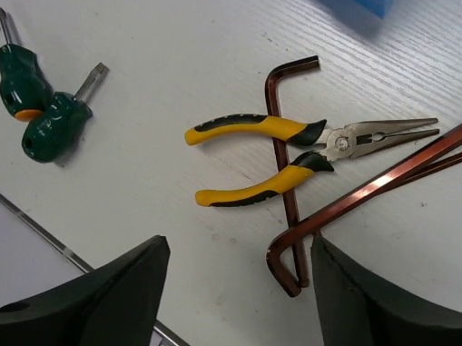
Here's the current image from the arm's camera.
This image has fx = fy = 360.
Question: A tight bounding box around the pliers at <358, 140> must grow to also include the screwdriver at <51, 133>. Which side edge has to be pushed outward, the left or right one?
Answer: Left

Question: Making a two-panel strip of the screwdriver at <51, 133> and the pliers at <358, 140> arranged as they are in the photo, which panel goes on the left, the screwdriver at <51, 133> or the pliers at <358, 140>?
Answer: The screwdriver

